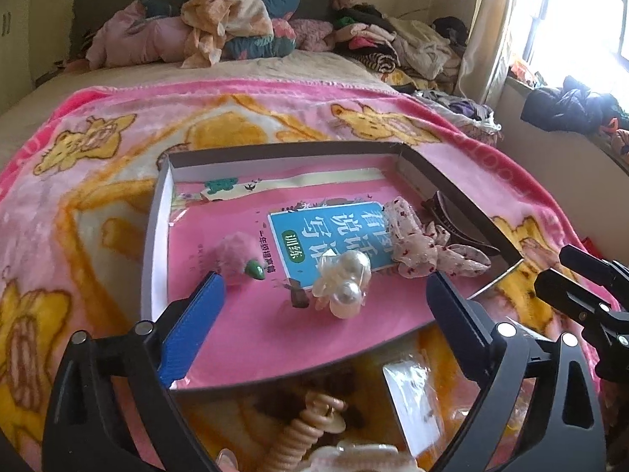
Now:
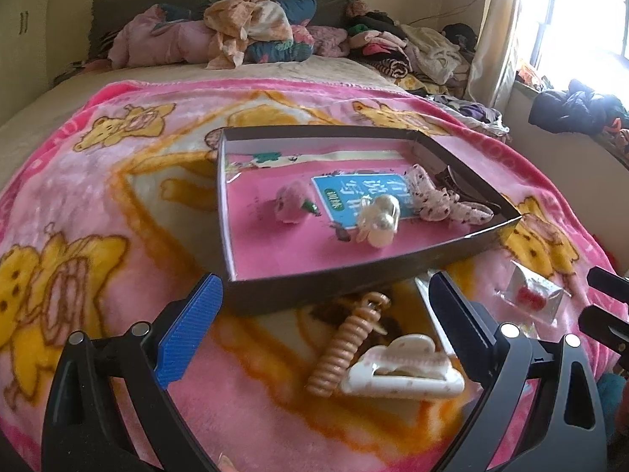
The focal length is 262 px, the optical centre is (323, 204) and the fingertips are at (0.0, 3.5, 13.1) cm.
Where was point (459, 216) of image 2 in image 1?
[448, 266]
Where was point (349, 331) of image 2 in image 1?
[293, 438]
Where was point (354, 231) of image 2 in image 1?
[312, 295]
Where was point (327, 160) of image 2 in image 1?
[291, 187]
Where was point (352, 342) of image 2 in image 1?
[298, 448]
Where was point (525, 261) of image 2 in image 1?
[522, 307]
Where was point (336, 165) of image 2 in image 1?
[301, 193]
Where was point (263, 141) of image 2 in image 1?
[216, 166]
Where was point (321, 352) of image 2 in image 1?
[266, 450]
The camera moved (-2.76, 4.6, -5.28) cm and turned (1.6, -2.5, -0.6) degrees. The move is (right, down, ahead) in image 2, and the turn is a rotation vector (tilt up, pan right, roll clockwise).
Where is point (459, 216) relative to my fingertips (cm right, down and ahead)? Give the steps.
Match in image 1: (448, 266)
Lens distortion: too large to triangulate
Depth ≈ 23.6 cm
Right of the camera ≈ 13.6 cm
Down from the camera ≈ 1.1 cm
From the fingertips = (right, down, depth) - fingertips = (13.6, 1.1, 23.6) - (0.0, 3.5, 13.1) = (13.6, -2.4, 10.5) cm
Is that point where the fingertips would close? no
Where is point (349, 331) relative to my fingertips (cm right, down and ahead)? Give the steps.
Match in image 1: (293, 438)
Lens distortion: too large to triangulate
Depth ≈ 14.3 cm
Right of the camera ≈ 1.5 cm
Down from the camera ≈ 7.6 cm
From the fingertips = (right, down, depth) - fingertips = (1.5, 7.6, 14.3) - (0.0, 3.5, 13.1) = (1.5, 4.1, 1.2) cm
Is that point where the fingertips would close? no
